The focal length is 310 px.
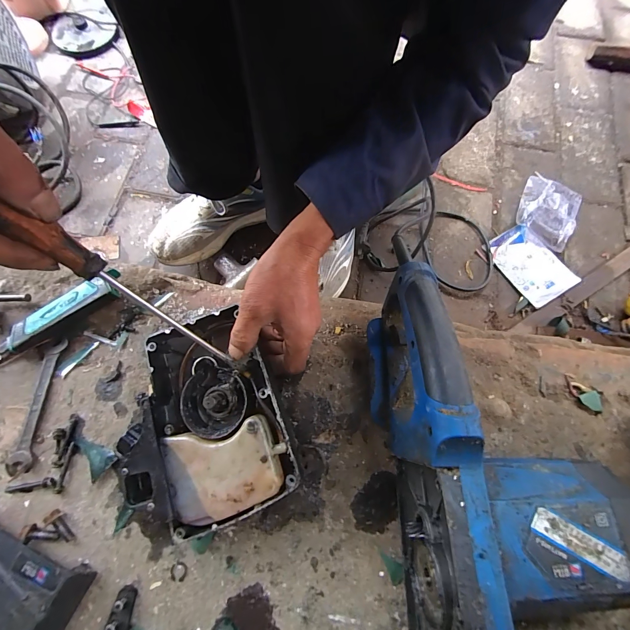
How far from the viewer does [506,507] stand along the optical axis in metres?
0.229

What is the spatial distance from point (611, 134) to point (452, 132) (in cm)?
74.5

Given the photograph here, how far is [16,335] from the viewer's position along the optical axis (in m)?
0.343

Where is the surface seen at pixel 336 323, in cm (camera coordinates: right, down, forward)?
(2.7, 1.1, 39.4)

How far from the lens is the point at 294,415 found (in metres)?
0.348

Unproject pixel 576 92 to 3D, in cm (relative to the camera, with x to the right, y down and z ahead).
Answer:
(62.4, -53.3, 74.1)

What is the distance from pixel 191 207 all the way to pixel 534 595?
0.603 meters

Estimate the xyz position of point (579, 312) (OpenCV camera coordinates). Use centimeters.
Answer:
(47.5, -0.5, 55.7)

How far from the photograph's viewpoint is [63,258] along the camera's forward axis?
20.5cm

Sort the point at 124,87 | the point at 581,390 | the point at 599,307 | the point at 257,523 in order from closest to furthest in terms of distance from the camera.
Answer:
the point at 257,523 → the point at 581,390 → the point at 599,307 → the point at 124,87

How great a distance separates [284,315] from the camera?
0.912 feet

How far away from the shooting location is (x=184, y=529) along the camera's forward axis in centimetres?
28.2

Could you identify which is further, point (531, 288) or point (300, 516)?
point (531, 288)

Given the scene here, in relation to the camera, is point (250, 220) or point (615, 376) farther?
point (250, 220)

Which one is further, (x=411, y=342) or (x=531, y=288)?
(x=531, y=288)

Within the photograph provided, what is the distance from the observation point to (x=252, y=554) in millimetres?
304

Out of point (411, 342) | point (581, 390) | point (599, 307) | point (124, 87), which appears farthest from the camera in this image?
point (124, 87)

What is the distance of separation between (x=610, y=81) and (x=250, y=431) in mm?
1136

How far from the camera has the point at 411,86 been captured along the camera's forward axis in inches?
9.90

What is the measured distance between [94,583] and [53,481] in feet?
0.346

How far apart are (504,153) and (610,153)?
240 millimetres

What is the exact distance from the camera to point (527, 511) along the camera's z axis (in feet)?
0.752

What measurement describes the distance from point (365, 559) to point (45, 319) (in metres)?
0.426
